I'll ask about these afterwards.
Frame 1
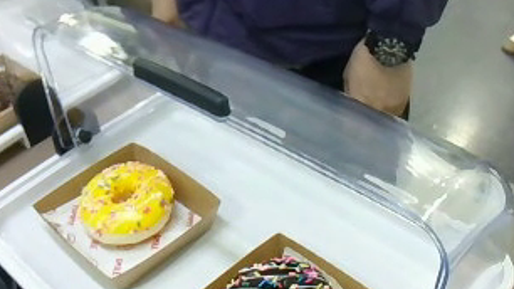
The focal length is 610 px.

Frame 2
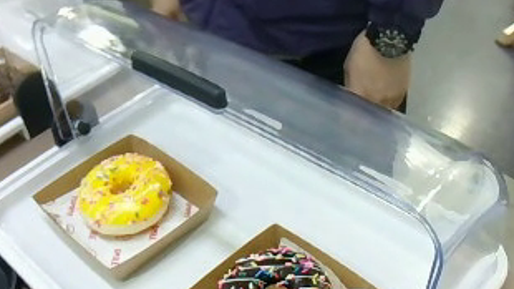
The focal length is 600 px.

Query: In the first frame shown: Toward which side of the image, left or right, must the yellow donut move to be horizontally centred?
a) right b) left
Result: a
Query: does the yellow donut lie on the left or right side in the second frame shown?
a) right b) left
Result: b
